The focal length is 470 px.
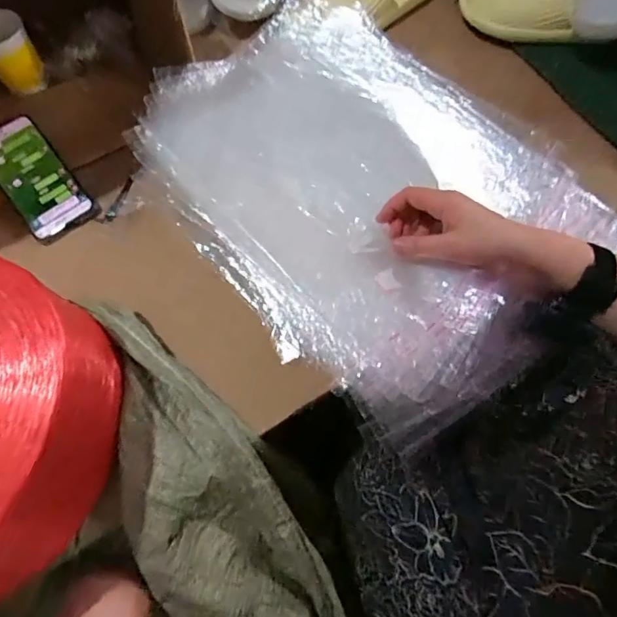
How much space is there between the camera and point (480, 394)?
18.42 inches

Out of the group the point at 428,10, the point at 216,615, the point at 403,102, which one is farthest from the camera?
the point at 428,10

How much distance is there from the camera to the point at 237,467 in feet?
1.467

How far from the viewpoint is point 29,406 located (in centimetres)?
35.3

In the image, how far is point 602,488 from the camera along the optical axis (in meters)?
0.240

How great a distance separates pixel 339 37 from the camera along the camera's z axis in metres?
0.600

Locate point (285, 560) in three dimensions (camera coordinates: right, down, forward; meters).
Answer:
(-0.023, 0.256, 0.491)

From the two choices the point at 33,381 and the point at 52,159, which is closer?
the point at 33,381

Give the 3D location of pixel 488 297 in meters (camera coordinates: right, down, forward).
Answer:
(0.175, -0.011, 0.449)

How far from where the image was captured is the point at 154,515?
1.405 feet

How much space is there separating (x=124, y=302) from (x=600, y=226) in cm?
56.8

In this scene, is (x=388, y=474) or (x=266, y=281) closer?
(x=266, y=281)

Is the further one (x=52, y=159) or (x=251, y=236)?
(x=52, y=159)

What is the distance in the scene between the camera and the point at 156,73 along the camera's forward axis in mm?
562

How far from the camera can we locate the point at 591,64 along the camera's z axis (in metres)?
0.643

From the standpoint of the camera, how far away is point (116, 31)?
58.0 centimetres

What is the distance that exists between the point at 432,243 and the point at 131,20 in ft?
1.509

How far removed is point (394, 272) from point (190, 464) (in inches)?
10.75

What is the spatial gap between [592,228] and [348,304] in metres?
0.307

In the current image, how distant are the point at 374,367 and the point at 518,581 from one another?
8.27 inches

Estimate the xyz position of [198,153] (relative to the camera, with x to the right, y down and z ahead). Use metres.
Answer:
(-0.123, -0.175, 0.524)

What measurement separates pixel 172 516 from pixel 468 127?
534 mm

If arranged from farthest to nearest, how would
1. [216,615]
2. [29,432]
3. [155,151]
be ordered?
[155,151] → [216,615] → [29,432]
